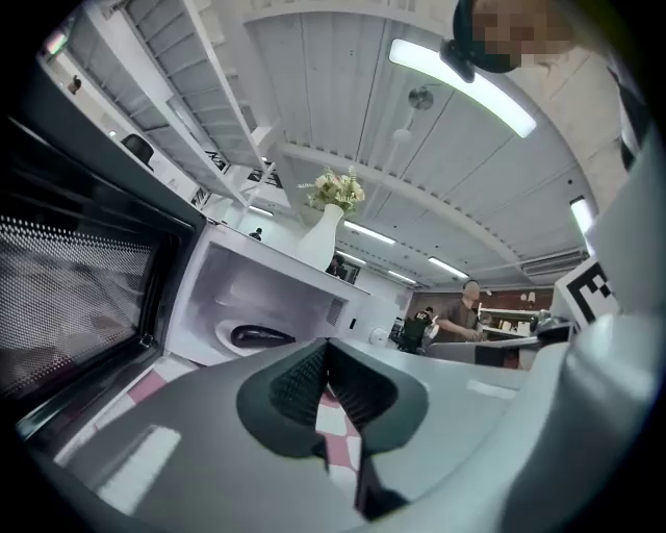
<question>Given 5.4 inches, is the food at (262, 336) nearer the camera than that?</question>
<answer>Nope</answer>
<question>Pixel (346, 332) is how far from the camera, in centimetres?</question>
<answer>31.4 centimetres</answer>
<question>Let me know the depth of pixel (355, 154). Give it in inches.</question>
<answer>81.8 inches</answer>
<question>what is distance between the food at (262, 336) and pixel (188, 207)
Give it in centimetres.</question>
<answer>24.9 centimetres</answer>
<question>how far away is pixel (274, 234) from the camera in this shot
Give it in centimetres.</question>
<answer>462.1 centimetres</answer>
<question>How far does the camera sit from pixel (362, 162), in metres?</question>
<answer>2.175 metres</answer>
